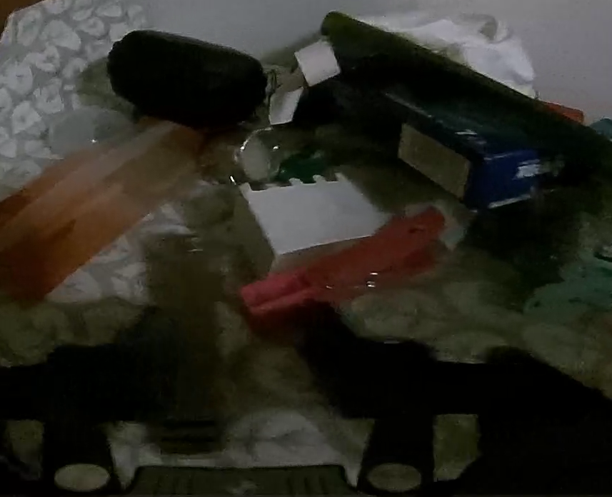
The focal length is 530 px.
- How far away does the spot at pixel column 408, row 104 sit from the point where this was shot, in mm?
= 171
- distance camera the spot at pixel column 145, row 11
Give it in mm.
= 295
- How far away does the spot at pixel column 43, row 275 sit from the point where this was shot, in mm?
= 150
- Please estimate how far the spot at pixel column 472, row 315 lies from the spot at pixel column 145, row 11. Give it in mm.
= 264
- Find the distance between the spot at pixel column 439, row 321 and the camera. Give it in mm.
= 155
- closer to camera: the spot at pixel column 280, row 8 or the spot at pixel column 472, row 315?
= spot at pixel column 472, row 315
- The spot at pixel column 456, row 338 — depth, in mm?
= 151
